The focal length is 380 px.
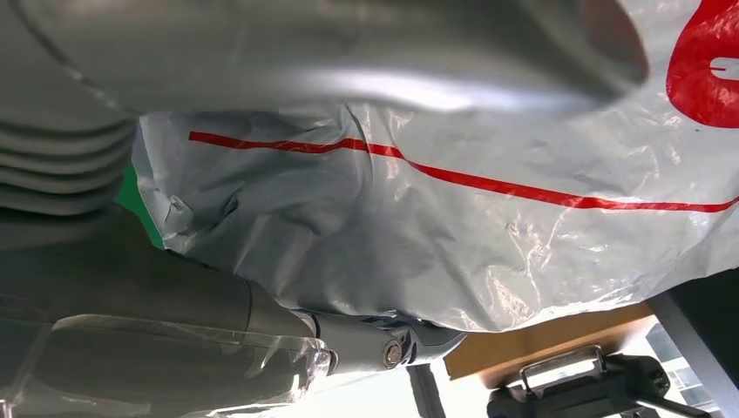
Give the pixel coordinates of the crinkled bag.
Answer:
(454, 209)

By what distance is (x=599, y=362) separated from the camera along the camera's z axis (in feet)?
1.33

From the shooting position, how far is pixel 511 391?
424mm

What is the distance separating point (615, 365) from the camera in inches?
15.77

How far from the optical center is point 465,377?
1.242ft
